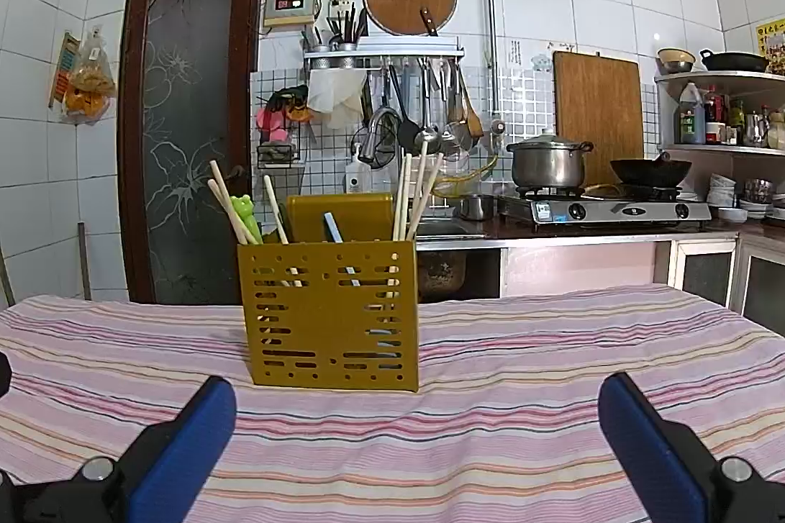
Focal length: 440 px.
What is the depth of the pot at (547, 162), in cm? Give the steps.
Physical size ≈ 17.0 cm
Opposite edges: (549, 188), (550, 134)
Size in the image = √((550 - 549)² + (188 - 134)²) = 54 px
Depth = focal length · physical size / size in the image = 440 · 17.0 / 54 = 138.5 cm
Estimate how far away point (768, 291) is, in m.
1.13
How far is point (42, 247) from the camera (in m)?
1.29
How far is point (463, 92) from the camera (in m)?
1.61
